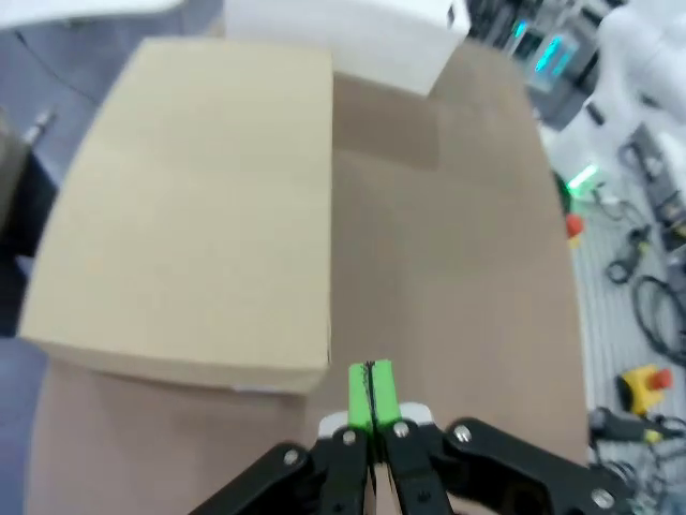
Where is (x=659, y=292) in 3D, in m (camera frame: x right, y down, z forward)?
(0.729, 0.064, 0.697)

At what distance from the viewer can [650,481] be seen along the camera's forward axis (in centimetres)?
45.4

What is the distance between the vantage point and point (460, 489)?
9.6 cm

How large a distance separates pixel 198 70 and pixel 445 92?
1.358 ft

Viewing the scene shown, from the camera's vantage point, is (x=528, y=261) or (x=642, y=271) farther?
(x=642, y=271)

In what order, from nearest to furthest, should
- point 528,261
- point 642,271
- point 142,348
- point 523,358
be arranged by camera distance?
point 142,348, point 523,358, point 528,261, point 642,271

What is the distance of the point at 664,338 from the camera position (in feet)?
2.123

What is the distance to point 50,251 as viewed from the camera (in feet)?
0.724

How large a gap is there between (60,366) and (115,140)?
0.716 ft

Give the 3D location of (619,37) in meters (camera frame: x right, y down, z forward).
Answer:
(0.484, -0.404, 0.482)

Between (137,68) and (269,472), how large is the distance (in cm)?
38.5

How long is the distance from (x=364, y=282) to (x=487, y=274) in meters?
0.154

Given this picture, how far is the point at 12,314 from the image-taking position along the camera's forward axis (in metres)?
0.499

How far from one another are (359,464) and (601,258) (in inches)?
31.67

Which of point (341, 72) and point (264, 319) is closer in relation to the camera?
point (264, 319)

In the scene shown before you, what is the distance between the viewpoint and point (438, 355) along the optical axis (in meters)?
0.387

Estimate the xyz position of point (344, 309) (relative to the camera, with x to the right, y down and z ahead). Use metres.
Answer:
(-0.002, 0.044, 0.386)

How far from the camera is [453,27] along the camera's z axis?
44.4cm

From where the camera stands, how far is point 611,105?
555 mm

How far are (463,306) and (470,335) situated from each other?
0.034 m

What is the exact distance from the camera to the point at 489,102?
1.998ft

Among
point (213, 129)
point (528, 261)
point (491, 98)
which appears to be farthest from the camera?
point (491, 98)

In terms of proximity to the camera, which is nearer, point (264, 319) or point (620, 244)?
point (264, 319)
